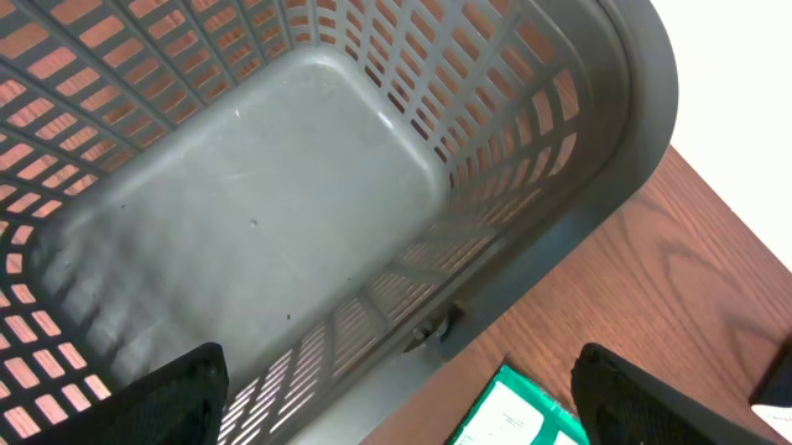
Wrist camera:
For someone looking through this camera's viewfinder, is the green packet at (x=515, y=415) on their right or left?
Right.
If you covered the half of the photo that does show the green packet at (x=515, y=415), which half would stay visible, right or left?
Left.
